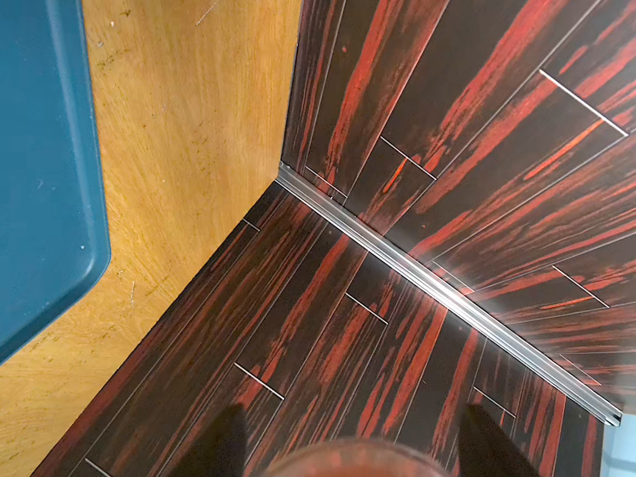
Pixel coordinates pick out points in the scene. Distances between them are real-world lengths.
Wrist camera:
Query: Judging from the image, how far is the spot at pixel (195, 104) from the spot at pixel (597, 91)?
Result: Roughly 39.3 centimetres in a straight line.
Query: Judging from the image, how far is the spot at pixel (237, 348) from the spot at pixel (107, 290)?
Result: Roughly 31.7 centimetres in a straight line.
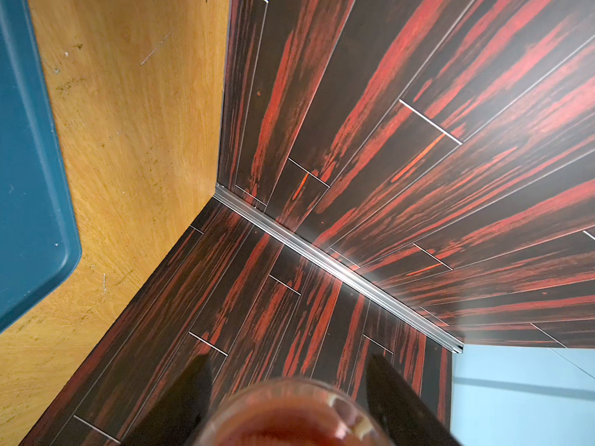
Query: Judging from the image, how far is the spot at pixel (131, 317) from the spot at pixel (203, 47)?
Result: Roughly 55.9 centimetres in a straight line.
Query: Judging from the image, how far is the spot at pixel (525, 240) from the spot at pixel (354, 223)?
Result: Roughly 30.5 centimetres in a straight line.
